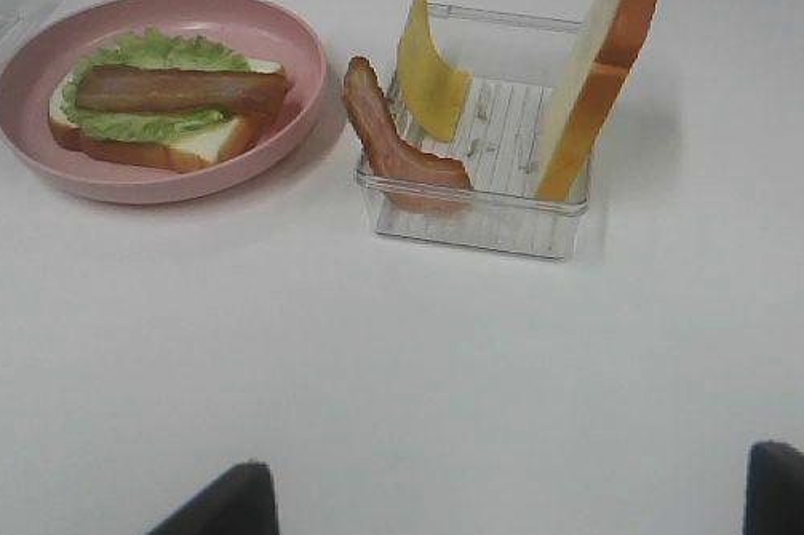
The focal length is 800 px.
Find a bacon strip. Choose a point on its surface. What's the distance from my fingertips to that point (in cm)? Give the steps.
Where the fingertips would meet: at (502, 507), depth ~ 12.0 cm
Bacon strip: at (111, 88), depth ~ 50.8 cm
Forward = object depth - fingertip depth = 50.8 - 12.0 = 38.8 cm
Right of the fingertips ~ -24.6 cm
Down from the fingertips ~ -16.5 cm
Total distance = sqrt(forward**2 + right**2 + down**2) = sqrt(38.8**2 + (-24.6)**2 + (-16.5)**2) = 48.8 cm
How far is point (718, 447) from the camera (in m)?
0.399
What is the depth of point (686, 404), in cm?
41.4
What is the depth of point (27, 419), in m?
0.389
